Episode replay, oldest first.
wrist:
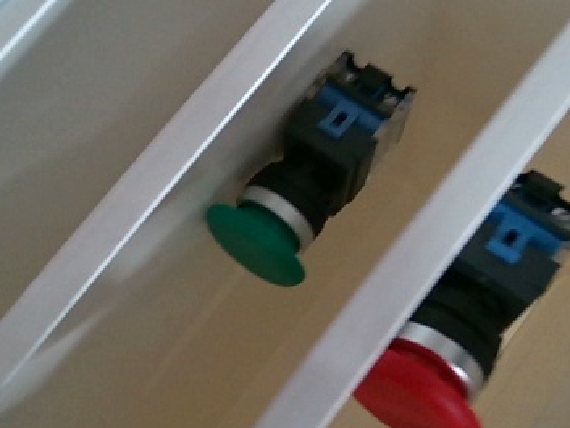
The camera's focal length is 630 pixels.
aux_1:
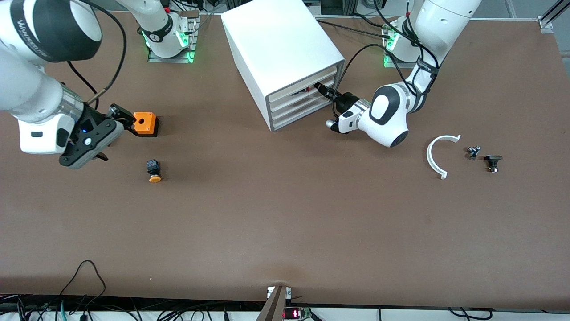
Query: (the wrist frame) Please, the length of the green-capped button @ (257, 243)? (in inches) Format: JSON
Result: {"value_in": 1.4}
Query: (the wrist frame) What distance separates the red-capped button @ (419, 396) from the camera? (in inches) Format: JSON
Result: {"value_in": 6.4}
